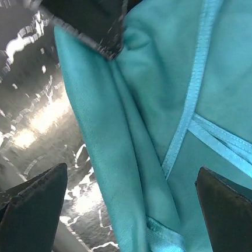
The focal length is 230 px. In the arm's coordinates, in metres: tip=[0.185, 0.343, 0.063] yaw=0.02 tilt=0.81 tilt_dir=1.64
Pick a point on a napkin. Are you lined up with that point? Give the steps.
Napkin: pixel (234, 87)
Where the gripper would land if lowered straight down: (131, 165)
Offset right in the picture ≈ 0.085 m
Offset up in the picture ≈ 0.062 m
Picture right, in the arm's axes = (cos(yaw), sin(yaw)) = (cos(0.02), sin(0.02)) = (1.000, 0.020)
Picture up, in the arm's axes = (-sin(yaw), cos(yaw)) = (-0.020, 1.000)
Move = offset right × picture right + offset up × picture up = 0.085 × (1.000, 0.020) + 0.062 × (-0.020, 1.000) = (0.084, 0.064) m
Target = tip + move = (0.185, 0.343) + (0.084, 0.064) = (0.269, 0.407) m
Distance to move = √(0.084² + 0.064²) = 0.106 m
Lined up (within 0.02 m)? 0.106 ≥ 0.02, so no
